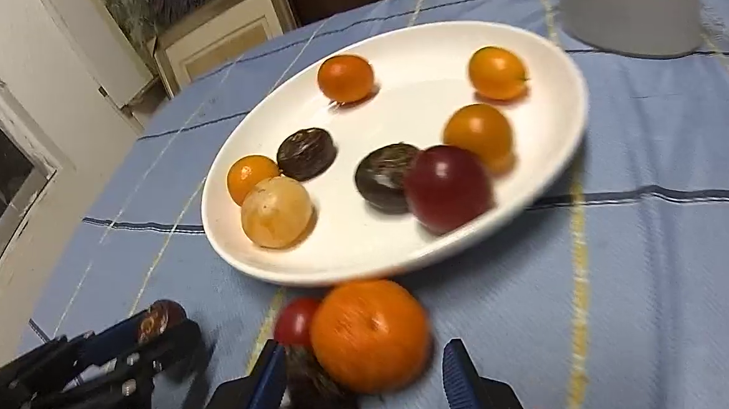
The real-world width of the orange at <368, 326> is close to 1.8 inches.
Looking through the camera, the orange at <368, 326> is about 5.4 inches away.
Of the two, the white plate at <420, 65> and the small red tomato at <292, 326>, the farther is the white plate.
